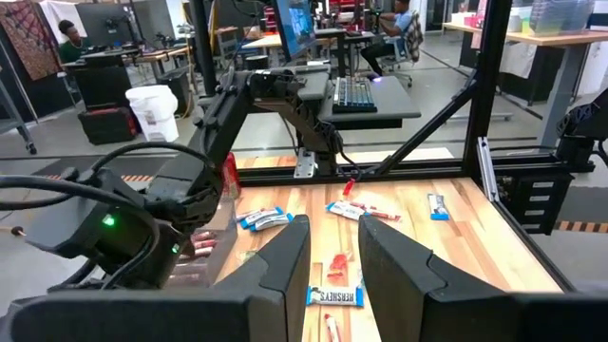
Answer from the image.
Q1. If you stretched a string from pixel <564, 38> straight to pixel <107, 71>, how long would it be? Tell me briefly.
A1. Measured point to point, pixel <564, 38> and pixel <107, 71> are 4.32 meters apart.

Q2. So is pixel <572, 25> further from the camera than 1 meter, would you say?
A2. Yes.

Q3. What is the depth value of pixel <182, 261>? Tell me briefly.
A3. Pixel <182, 261> has a depth from the camera of 0.57 meters.

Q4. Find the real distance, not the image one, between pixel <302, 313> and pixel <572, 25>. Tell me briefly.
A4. The segment joining pixel <302, 313> and pixel <572, 25> has a length of 2.34 meters.

